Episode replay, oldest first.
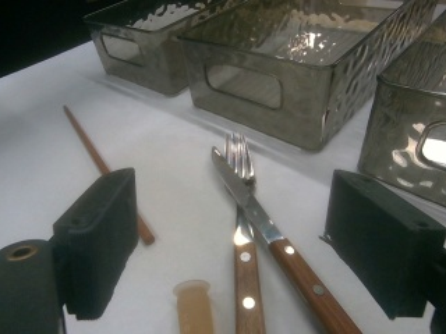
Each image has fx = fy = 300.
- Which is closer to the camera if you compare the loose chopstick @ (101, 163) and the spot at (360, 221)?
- the spot at (360, 221)
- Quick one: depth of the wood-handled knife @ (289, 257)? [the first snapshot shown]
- 0.177 metres
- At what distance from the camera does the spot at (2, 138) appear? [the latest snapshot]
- 0.330 metres
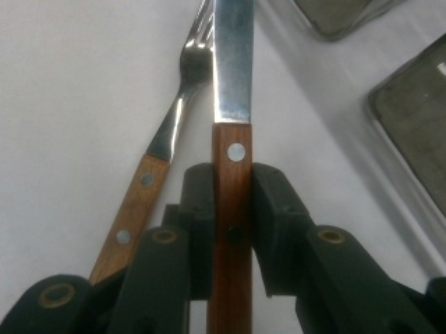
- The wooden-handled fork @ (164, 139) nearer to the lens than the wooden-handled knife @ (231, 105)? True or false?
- false
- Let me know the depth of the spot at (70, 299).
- 0.053 metres
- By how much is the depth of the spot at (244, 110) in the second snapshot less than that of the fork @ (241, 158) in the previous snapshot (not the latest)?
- 0.176 metres
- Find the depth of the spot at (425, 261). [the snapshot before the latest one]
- 0.071 metres
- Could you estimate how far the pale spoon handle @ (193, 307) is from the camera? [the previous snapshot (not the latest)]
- 0.158 metres
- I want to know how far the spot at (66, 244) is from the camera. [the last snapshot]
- 0.139 metres
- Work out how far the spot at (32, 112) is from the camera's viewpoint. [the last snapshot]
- 0.147 metres
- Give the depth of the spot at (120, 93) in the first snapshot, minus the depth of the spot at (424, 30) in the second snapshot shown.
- 0.206 metres
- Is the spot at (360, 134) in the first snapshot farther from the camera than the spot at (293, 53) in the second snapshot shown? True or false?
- true
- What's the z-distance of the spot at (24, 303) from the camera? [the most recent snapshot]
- 0.051 metres
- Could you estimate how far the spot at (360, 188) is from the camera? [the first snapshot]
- 0.089 metres
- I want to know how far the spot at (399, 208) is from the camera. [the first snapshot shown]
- 0.078 metres
